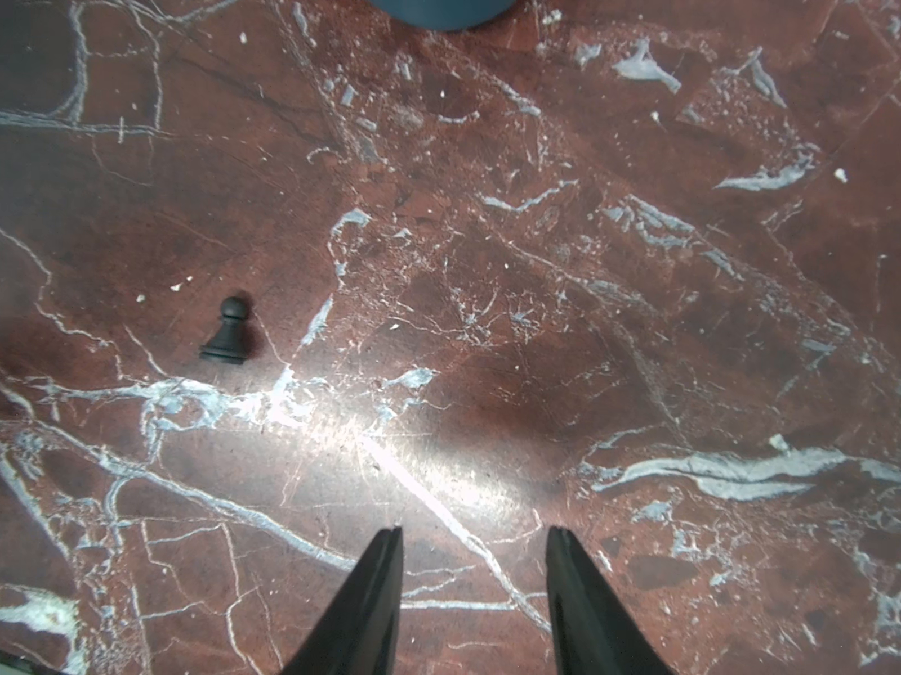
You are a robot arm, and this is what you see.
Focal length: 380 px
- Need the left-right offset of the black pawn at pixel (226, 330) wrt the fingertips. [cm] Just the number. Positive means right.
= -9.5
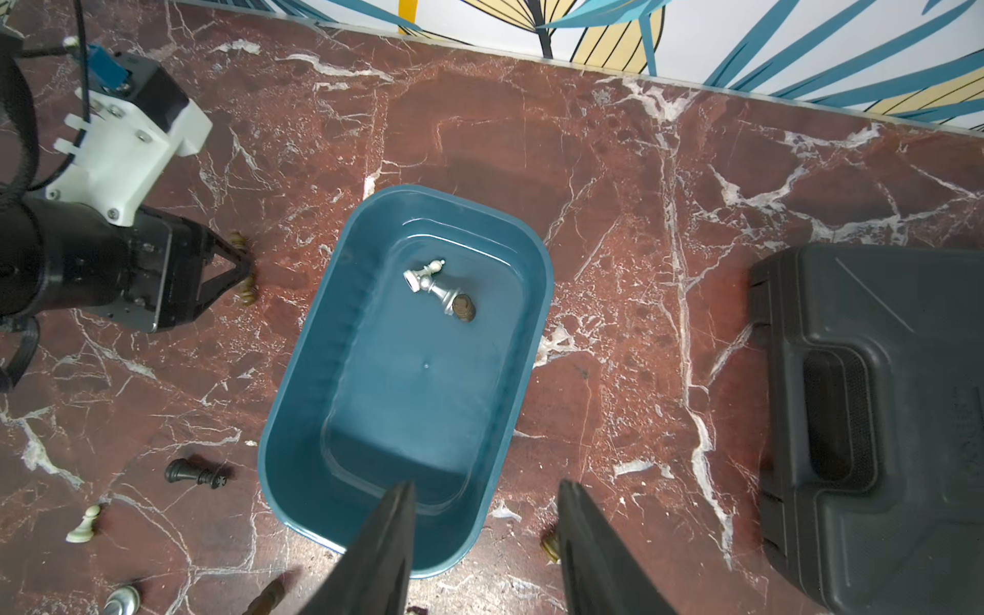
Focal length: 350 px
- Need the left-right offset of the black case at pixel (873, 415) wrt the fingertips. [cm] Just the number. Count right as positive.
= 26.4
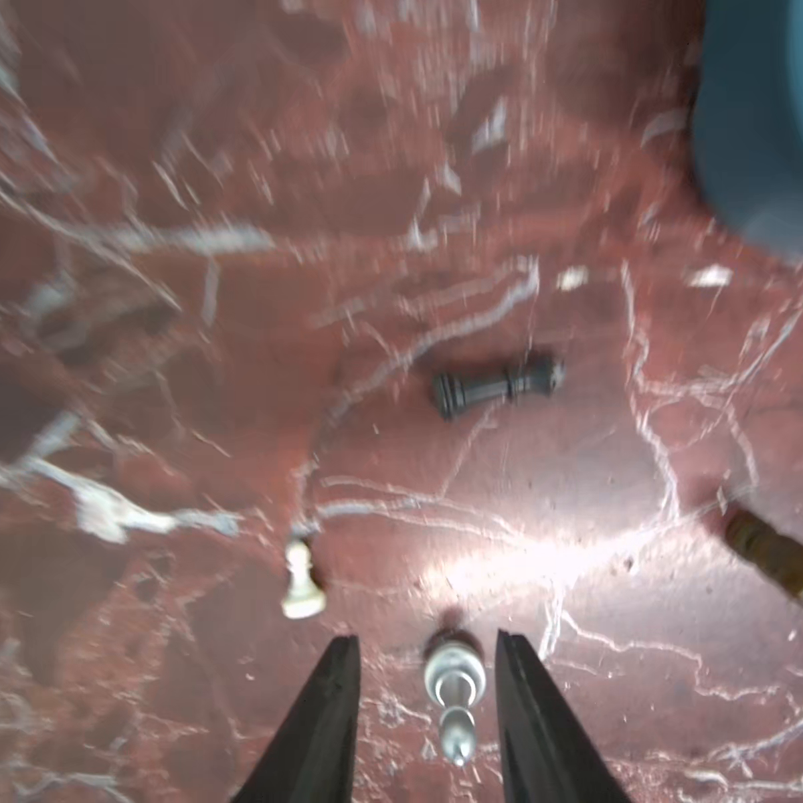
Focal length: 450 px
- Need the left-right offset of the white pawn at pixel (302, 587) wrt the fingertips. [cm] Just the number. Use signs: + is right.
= -4.8
